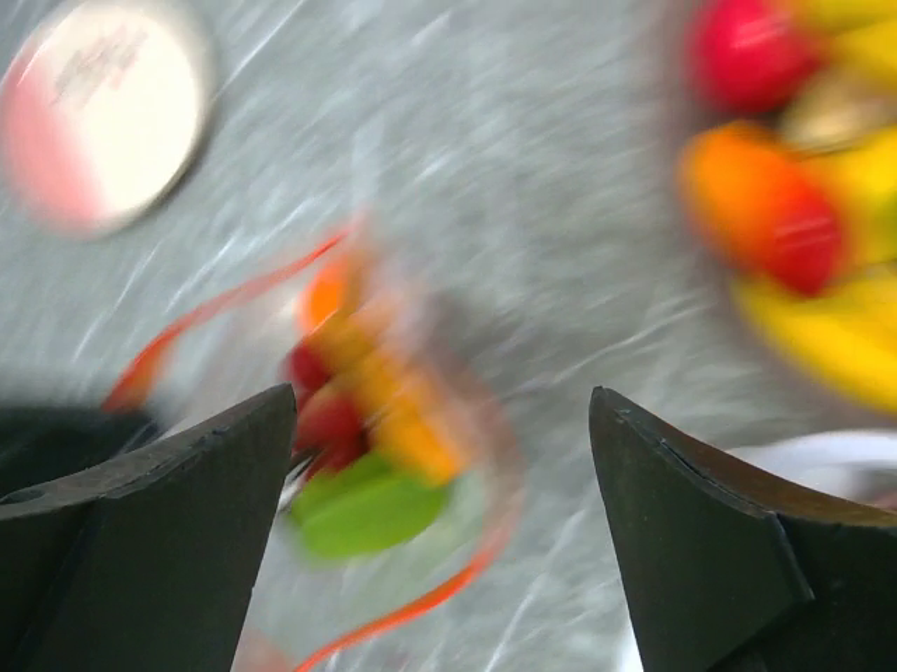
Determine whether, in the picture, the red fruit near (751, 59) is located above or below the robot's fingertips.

above

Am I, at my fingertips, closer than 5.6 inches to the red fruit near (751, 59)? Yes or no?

no

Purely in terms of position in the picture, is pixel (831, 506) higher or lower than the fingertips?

lower

